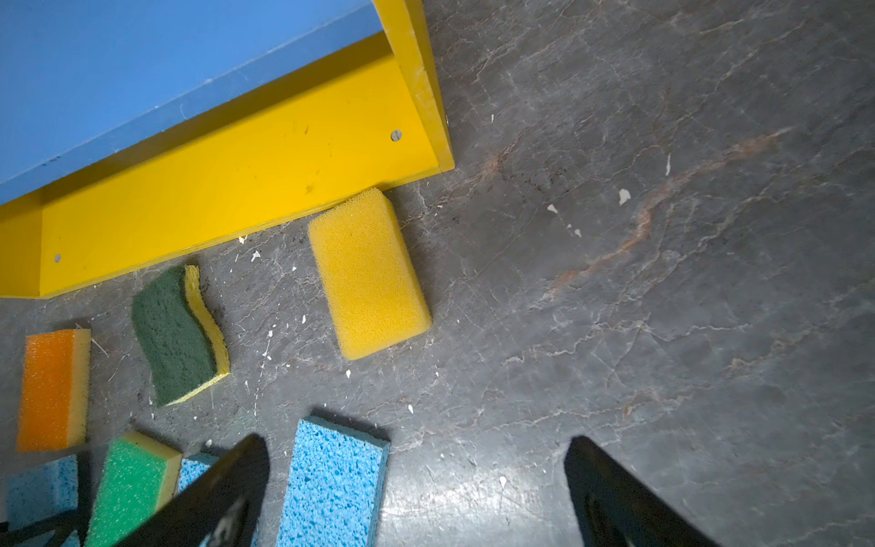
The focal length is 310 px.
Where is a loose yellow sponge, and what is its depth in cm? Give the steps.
Pixel: (370, 274)
Edge pixels: (340, 204), (390, 346)
Apparent size = sqrt((390 - 340)**2 + (346 - 204)**2) = 151 px
True size ~ 11.2 cm
Distance = focal length * true size / apparent size = 310 * 11.2 / 151 = 23.0 cm
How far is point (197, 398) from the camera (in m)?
0.29
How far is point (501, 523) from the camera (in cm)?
21.4
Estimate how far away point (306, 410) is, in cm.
26.4
